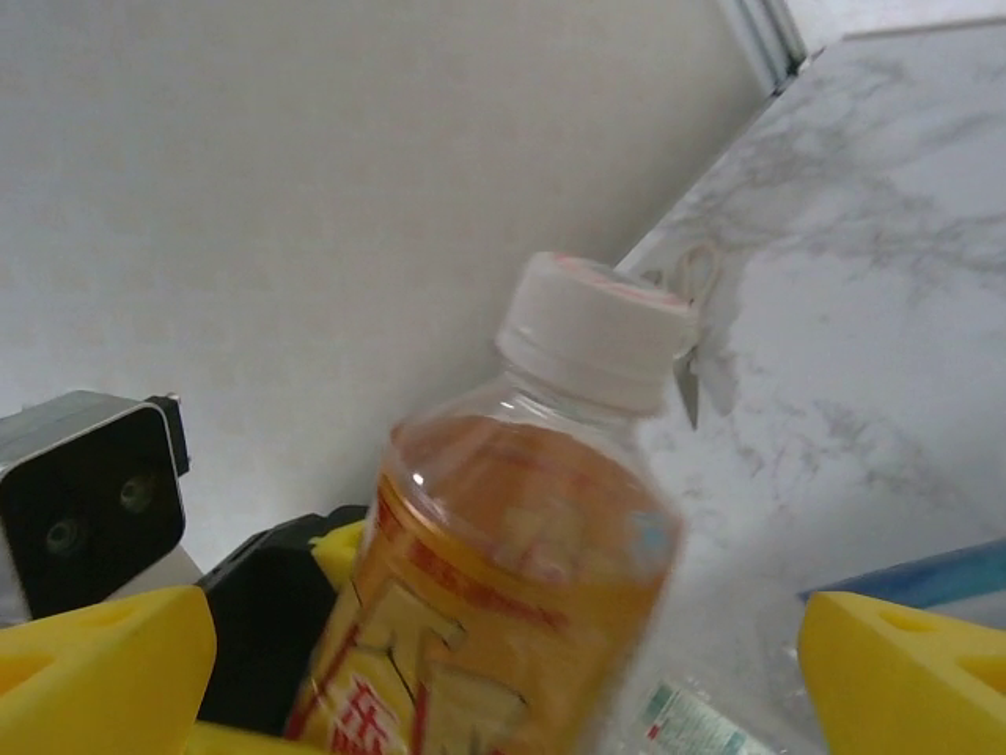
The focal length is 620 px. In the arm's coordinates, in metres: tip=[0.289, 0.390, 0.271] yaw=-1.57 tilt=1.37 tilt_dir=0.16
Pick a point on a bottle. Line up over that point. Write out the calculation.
Bottle: pixel (503, 582)
Spot straight below the gripper: (508, 622)
Offset right in the image ~ 0.002 m
Offset up in the image ~ 0.005 m
Image right, in the arm's axes = (cos(yaw), sin(yaw)) = (cos(-1.57), sin(-1.57)) = (0.001, -1.000)
Image up, in the arm's axes = (-sin(yaw), cos(yaw)) = (1.000, 0.001)
Move = offset right * image right + offset up * image up = 0.002 * (0.001, -1.000) + 0.005 * (1.000, 0.001) = (0.005, -0.002) m
New position = tip + move = (0.289, 0.390) + (0.005, -0.002) = (0.294, 0.388) m
Length of the move = sqrt(0.005**2 + (-0.002)**2) = 0.005 m
Lined up before moving (within 0.02 m)? 0.005 < 0.02, so yes
